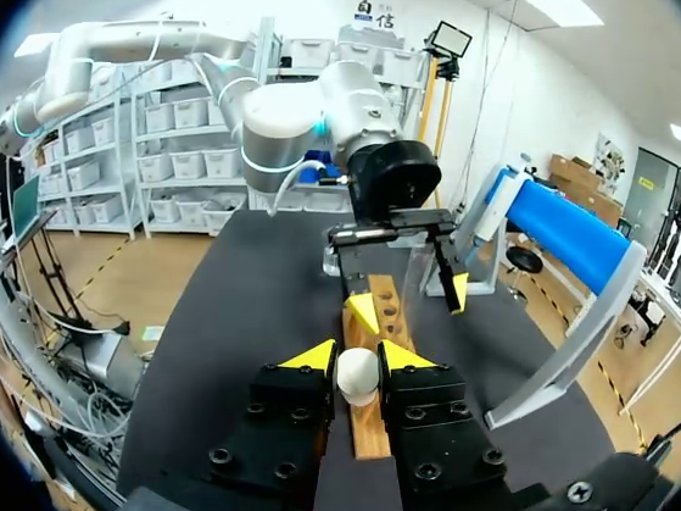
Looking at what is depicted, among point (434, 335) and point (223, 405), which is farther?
point (434, 335)

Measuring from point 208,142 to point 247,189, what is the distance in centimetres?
68.1

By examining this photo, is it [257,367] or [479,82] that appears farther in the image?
[479,82]

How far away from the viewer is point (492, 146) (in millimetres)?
2242

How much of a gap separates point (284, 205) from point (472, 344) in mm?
1995

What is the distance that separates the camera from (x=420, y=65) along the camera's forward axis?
140.8 cm

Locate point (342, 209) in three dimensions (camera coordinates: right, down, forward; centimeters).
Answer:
(1.8, -38.7, 213.2)

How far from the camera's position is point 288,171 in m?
0.358

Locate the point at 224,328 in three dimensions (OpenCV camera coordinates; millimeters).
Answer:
(-185, 116, 368)

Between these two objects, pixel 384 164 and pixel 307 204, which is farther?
pixel 307 204

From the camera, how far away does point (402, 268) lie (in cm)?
55.6

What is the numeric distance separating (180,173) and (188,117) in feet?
1.519

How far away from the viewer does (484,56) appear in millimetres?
1712

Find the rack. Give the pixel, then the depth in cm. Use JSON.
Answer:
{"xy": [385, 311], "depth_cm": 32.4}

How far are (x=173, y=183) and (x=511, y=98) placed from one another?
3.418m

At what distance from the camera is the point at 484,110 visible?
6.679ft

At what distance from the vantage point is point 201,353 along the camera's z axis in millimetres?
321

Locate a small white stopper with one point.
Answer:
[358,376]

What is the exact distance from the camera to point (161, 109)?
143.8cm
